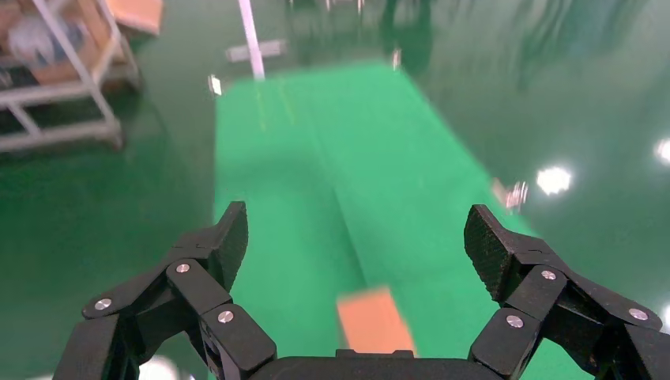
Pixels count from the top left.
Q: Which sits closer to the camera, the box at x=375, y=321 or the point at x=255, y=260, in this frame?
A: box at x=375, y=321
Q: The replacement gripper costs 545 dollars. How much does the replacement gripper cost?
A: 545 dollars
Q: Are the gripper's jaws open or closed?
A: Open
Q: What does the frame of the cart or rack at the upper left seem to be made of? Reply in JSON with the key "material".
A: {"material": "metal"}
Q: Estimate depth: the point at x=67, y=134. Answer in meters.
A: 2.079
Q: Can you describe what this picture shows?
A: A black two-fingered gripper is held over a bright green surface with an orange-brown block-like object on it, with a shiny dark green floor around it and a pale-framed rack at the upper left.
